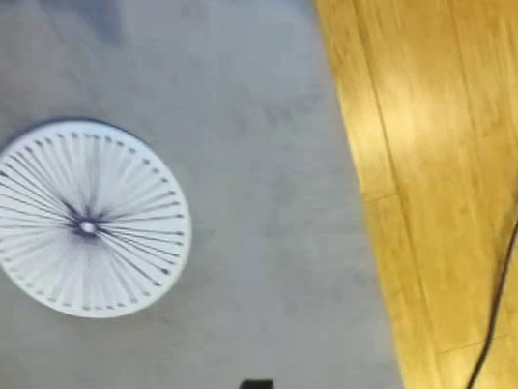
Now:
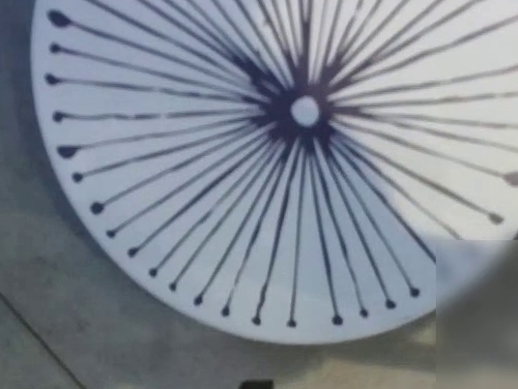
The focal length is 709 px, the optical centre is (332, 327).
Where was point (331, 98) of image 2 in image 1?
[98, 225]
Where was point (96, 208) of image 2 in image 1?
out of view
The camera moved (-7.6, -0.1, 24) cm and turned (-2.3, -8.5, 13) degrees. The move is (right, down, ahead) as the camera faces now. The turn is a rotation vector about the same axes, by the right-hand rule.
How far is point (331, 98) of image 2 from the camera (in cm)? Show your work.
Same point in image 1: (98, 225)
Lens distortion: small
With the camera's turn undone = (98, 225) rotated by (2.3, 8.5, -13) degrees = (189, 242)
Shift in y = 242 - 98 = 144 px
Pixels from centre = 242 - 327 = -85 px
Depth = (focal length * move down - pixels from centre * move ahead) / shift = (709 * (-0.1) - (-85) * 24) / 144 = (-70.9 - (-2040)) / 144 = 1969.1 / 144 = 13.7 cm
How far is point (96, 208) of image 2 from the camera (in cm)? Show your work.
Same point in image 1: out of view, so can't triangulate
Depth by eye: about 14.6 cm
